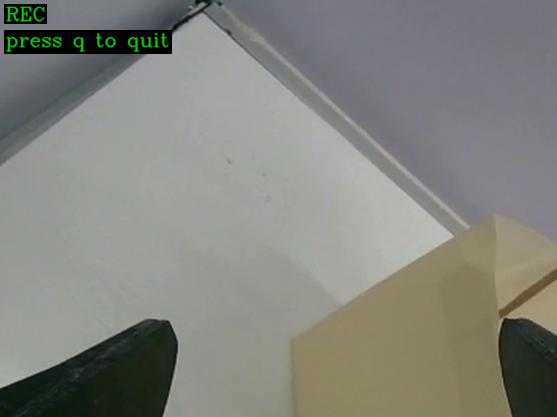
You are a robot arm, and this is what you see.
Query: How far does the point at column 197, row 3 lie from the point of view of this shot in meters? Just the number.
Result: 0.711
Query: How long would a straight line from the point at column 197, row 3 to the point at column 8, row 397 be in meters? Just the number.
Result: 0.665
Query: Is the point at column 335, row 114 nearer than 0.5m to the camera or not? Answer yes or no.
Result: no
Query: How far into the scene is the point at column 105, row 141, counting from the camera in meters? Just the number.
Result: 0.560
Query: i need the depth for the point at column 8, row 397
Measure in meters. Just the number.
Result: 0.099
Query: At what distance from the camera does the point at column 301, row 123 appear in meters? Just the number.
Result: 0.670
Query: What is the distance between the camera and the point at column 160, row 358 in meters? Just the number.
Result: 0.145
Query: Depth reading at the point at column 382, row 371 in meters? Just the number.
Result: 0.401
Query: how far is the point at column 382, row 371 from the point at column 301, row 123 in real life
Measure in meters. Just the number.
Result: 0.341
